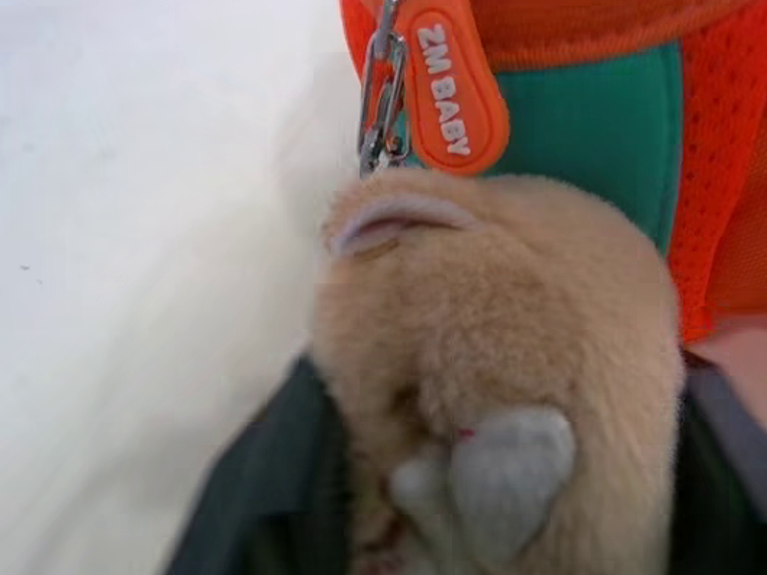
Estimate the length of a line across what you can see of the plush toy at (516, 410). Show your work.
Real span ≈ 4.2 cm
Opposite edges: (341, 410), (676, 410)
Apparent span = 676 - 341 = 335 px
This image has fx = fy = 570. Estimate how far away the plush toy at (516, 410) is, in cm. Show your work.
Depth = focal length · real span / apparent span = 570 · 4.2 / 335 = 7.1 cm
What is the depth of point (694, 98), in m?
0.09
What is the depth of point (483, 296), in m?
0.07
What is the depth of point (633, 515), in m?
0.06
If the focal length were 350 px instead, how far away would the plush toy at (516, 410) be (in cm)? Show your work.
Depth = focal length · real span / apparent span = 350 · 4.2 / 335 = 4.4 cm
